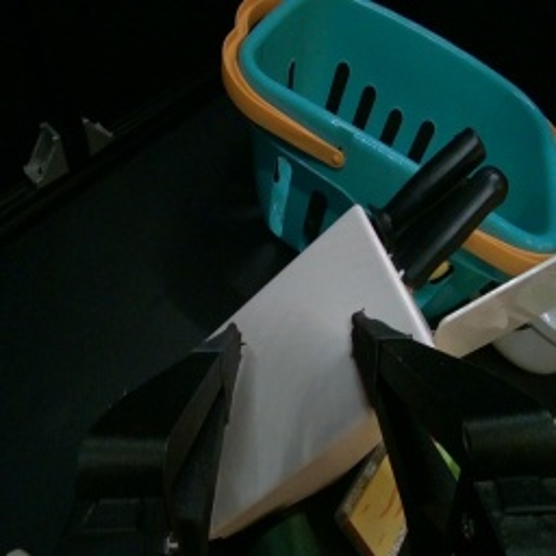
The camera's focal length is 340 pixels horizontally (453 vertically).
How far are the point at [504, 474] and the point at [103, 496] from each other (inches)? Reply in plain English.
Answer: The vector from the point at [504, 474] to the point at [103, 496] has a length of 3.3 inches.
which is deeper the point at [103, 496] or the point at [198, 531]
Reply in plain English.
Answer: Of the point at [103, 496] and the point at [198, 531], the one with the larger depth is the point at [198, 531].
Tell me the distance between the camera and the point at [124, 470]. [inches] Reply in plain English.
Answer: Seen from the camera, the point at [124, 470] lies at a depth of 2.8 inches.
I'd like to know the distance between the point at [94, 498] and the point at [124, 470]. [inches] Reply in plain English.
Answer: The estimated distance from the point at [124, 470] to the point at [94, 498] is 0.3 inches.
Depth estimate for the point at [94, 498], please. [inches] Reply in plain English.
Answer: The point at [94, 498] lies at roughly 2.8 inches from the camera.
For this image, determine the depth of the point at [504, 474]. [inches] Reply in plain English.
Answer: Relative to the camera, the point at [504, 474] sits at a depth of 2.7 inches.
